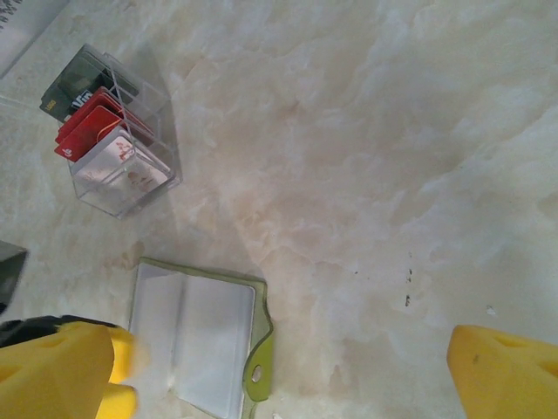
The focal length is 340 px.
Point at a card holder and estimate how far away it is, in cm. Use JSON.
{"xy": [199, 341], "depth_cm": 26.6}
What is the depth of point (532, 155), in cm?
16.5
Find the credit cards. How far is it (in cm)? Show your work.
Pixel: (98, 122)
Edge pixels: (78, 125), (96, 143)
Apparent size = √((96 − 78)² + (143 − 125)²) = 25 px
Real size ≈ 2.1 cm
Distance = focal length × real size ÷ apparent size = 340 × 2.1 ÷ 25 = 28.6 cm
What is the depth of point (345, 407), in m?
0.203
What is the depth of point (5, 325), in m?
0.235
